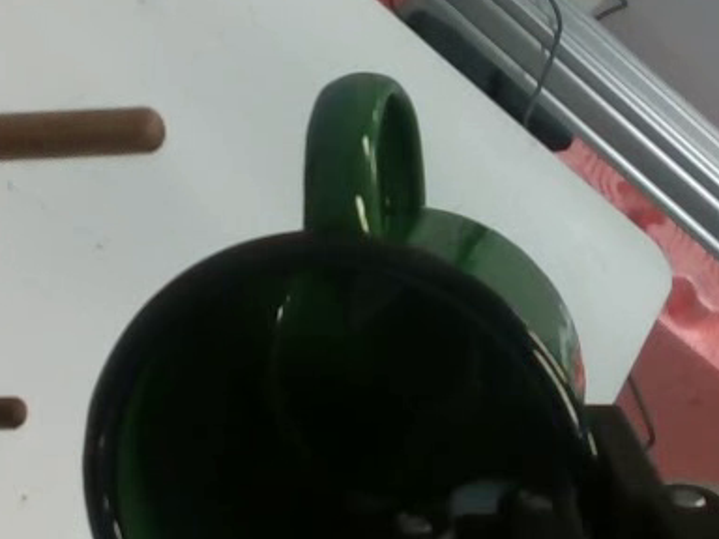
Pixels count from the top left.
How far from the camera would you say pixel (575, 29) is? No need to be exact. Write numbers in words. Ninety centimetres.
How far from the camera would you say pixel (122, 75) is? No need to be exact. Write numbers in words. Sixty-one centimetres.
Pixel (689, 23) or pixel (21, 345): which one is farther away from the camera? Pixel (689, 23).
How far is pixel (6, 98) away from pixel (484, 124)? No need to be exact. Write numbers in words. Twenty-nine centimetres.
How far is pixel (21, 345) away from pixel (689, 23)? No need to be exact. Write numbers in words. Seventy-four centimetres.
